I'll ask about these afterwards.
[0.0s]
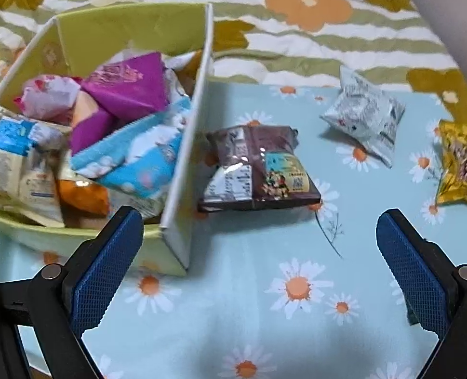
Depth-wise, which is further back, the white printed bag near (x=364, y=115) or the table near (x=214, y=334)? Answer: Depth comparison of the white printed bag near (x=364, y=115) and the table near (x=214, y=334): the farther is the white printed bag.
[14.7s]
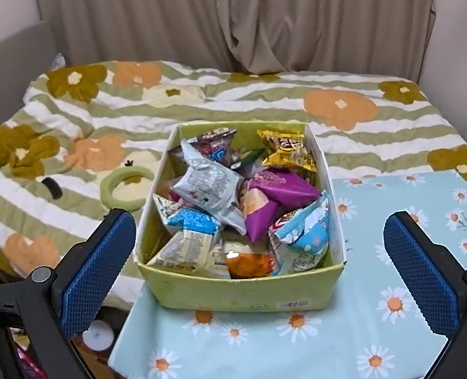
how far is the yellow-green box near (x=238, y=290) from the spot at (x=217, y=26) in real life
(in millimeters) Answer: The straight-line distance between the spot at (x=217, y=26) and the yellow-green box near (x=238, y=290) is 1380 mm.
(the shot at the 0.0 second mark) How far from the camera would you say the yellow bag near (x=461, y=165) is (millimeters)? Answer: In camera coordinates, the yellow bag near (x=461, y=165) has a depth of 294 mm.
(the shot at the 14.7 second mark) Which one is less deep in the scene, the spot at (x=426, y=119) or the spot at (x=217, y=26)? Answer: Looking at the spot at (x=426, y=119) and the spot at (x=217, y=26), the camera sits closer to the spot at (x=426, y=119).
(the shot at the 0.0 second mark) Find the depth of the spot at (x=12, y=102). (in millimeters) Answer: The distance from the camera to the spot at (x=12, y=102) is 295 mm.
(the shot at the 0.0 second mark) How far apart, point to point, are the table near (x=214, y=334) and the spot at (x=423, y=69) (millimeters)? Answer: The real-world distance between the table near (x=214, y=334) and the spot at (x=423, y=69) is approximately 844 mm.
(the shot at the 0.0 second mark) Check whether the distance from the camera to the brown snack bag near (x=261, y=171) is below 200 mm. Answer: No.
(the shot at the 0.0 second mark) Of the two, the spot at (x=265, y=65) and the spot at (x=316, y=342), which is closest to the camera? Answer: Of the spot at (x=316, y=342) and the spot at (x=265, y=65), the one nearer the lens is the spot at (x=316, y=342).
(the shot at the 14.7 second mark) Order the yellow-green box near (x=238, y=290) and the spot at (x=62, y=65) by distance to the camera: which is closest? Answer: Of the yellow-green box near (x=238, y=290) and the spot at (x=62, y=65), the lower depth value goes to the yellow-green box near (x=238, y=290).
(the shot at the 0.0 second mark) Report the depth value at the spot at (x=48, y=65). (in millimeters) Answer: The spot at (x=48, y=65) has a depth from the camera of 353 mm.
